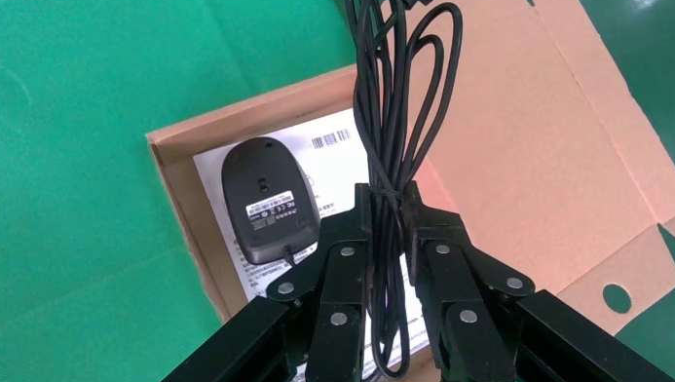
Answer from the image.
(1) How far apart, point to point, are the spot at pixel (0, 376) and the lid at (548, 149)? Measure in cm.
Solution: About 42.6 centimeters, straight-line.
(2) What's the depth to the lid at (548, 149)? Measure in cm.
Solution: Roughly 35.7 centimeters from the viewpoint.
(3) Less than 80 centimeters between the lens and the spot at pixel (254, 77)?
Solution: yes
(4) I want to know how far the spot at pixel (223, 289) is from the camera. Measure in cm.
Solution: That's 29.6 centimeters.
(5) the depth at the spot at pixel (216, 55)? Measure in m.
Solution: It's 0.364 meters away.
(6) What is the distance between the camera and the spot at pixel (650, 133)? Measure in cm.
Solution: Around 39.7 centimeters.
